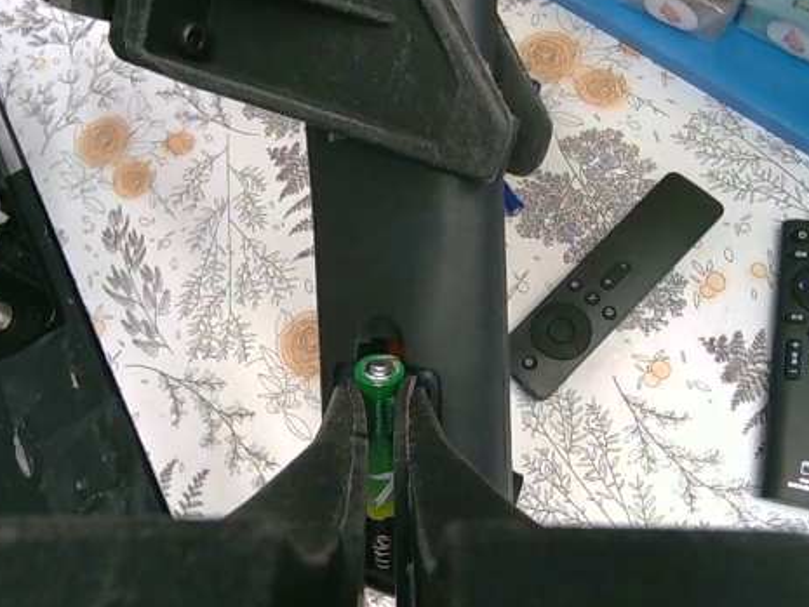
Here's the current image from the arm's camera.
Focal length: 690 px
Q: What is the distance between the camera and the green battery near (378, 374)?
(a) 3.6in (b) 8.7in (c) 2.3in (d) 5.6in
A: (d) 5.6in
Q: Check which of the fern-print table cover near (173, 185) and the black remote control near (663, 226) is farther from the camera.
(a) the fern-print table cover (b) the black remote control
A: (a) the fern-print table cover
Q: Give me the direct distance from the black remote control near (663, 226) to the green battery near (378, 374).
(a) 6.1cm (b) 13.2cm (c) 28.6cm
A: (c) 28.6cm
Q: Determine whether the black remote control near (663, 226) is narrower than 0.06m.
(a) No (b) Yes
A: (b) Yes
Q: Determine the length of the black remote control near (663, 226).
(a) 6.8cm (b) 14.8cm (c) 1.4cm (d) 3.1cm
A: (b) 14.8cm
